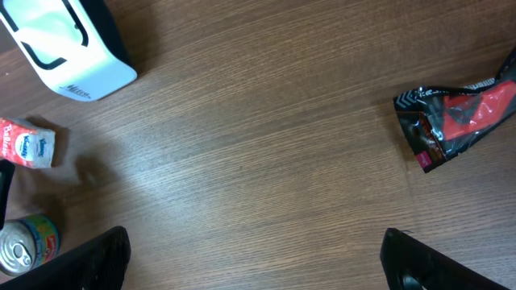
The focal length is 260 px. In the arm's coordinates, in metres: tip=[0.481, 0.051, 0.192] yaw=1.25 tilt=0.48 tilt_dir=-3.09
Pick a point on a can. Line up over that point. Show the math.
Can: pixel (29, 237)
Going straight down, the gripper lands at: (289, 177)
Gap right in the picture ~ -0.324 m
Gap up in the picture ~ -0.082 m
Picture right, in the arm's axes = (cos(yaw), sin(yaw)) = (cos(1.25), sin(1.25)) = (0.315, 0.949)
Picture up, in the arm's axes = (-sin(yaw), cos(yaw)) = (-0.949, 0.315)
Move = gap right * picture right + gap up * picture up = -0.324 * (0.315, 0.949) + (-0.082) * (-0.949, 0.315) = (-0.024, -0.333) m
New position = tip + move = (0.481, 0.051) + (-0.024, -0.333) = (0.457, -0.282) m
Distance to move = sqrt((-0.024)**2 + (-0.333)**2) = 0.334 m
Lined up to begin with (within 0.02 m)? 0.334 >= 0.02, so no
